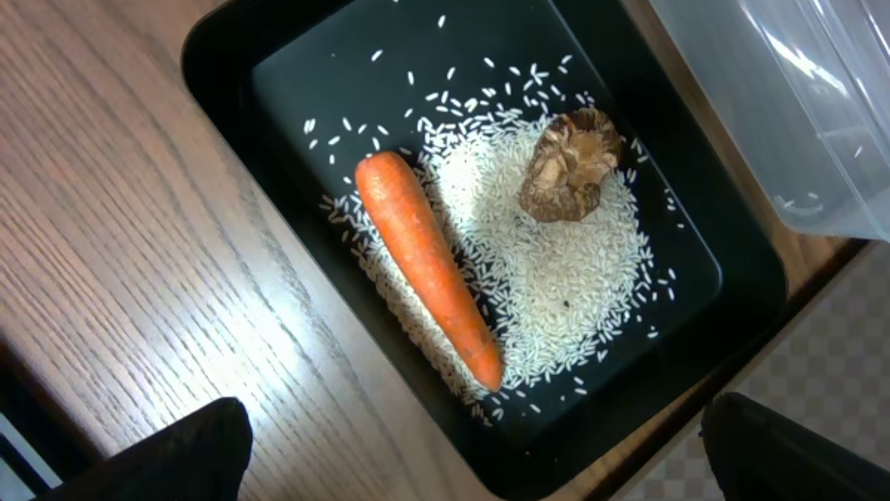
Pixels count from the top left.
Along the tool axis, the black tray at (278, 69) sits beyond the tool tip by 0.191 metres.
The end effector points straight at the black tray after shifting 0.103 metres to the left and 0.047 metres up.
To be level with the carrot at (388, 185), the gripper must still advance 0.146 metres.
The horizontal and vertical correction to target the carrot is 0.042 metres to the left and 0.000 metres up.
